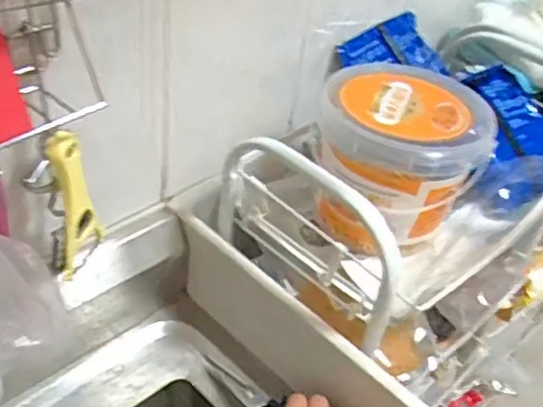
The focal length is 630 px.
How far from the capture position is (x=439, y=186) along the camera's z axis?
0.642 meters

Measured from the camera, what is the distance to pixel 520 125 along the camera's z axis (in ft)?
2.596

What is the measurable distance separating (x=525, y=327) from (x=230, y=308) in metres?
0.988

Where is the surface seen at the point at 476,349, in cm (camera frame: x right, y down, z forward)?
(34.4, 24.8, 109.6)

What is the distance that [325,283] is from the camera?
625 mm

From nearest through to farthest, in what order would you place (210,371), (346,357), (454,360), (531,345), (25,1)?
(25,1), (346,357), (210,371), (454,360), (531,345)

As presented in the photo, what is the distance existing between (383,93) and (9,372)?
0.476 meters

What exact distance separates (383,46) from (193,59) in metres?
0.289

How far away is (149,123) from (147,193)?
85mm

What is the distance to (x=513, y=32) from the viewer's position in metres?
0.868

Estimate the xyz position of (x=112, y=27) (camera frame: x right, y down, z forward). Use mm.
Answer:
(-145, -160, 561)

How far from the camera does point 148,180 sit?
2.189 ft

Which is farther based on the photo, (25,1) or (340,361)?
(340,361)

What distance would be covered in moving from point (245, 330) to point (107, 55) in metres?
0.328

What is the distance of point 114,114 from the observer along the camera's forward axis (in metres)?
0.611

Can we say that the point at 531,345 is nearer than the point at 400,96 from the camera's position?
No

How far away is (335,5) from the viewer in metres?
0.740

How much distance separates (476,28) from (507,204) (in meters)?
0.277

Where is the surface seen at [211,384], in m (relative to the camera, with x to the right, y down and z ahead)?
(-0.064, 0.193, 0.664)

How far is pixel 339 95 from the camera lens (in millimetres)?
642

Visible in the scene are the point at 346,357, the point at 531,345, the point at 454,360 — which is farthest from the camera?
the point at 531,345

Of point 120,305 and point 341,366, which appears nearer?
point 341,366

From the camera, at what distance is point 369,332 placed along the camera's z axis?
60.1 cm
